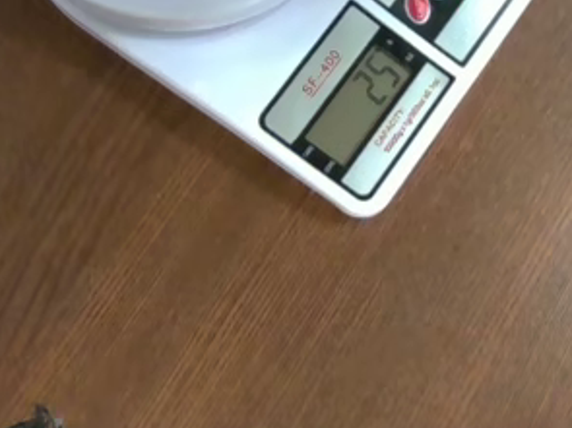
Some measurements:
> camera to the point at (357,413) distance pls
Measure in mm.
256mm
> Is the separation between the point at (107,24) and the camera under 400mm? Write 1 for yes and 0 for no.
1
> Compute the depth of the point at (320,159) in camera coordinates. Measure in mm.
259mm
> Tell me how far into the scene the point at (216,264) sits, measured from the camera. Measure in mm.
273mm
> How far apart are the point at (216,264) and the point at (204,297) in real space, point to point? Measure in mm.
15mm
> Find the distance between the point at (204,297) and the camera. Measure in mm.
270mm
